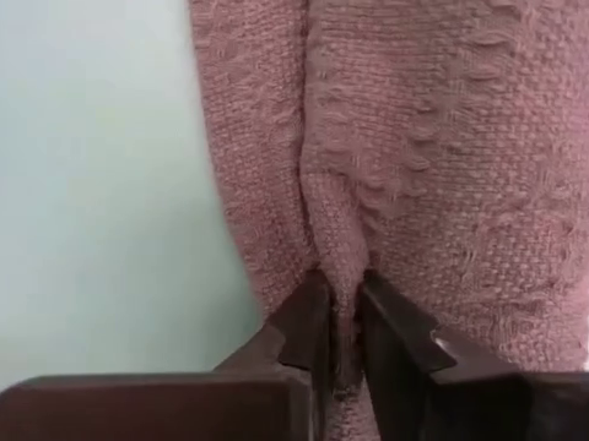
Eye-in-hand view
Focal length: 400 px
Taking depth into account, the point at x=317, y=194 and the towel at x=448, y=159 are 4 centimetres apart.
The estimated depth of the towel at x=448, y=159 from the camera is 10 centimetres.
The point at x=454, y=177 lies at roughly 10 centimetres from the camera.
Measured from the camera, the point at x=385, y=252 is 11 centimetres away.
